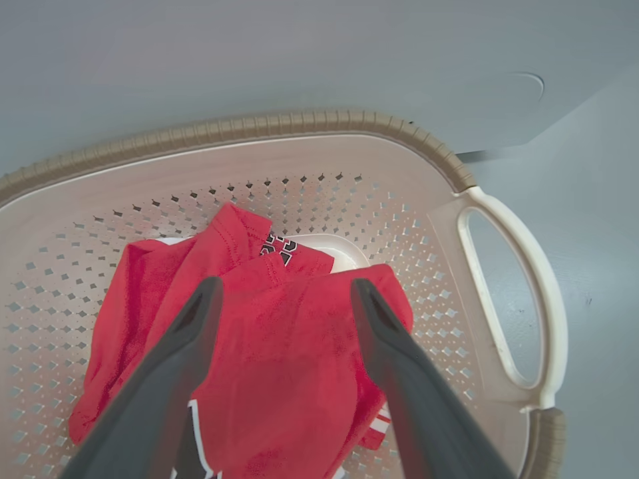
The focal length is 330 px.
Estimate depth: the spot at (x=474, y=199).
6.4 inches
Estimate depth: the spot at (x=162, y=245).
8.6 inches
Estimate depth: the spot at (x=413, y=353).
3.0 inches
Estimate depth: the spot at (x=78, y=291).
8.1 inches
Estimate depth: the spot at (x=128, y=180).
6.2 inches
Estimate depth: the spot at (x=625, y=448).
12.2 inches
